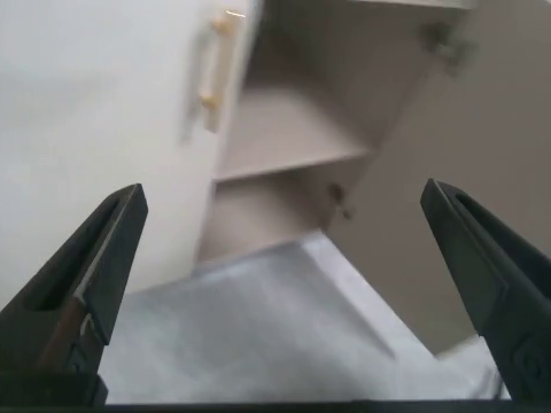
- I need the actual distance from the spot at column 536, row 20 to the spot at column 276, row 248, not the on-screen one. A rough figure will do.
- About 29 in apart.
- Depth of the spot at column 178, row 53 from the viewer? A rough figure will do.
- Around 15 in.
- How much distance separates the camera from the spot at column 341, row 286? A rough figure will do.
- It's roughly 42 in from the lens.
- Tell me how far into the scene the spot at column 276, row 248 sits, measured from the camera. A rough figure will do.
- Maybe 42 in.
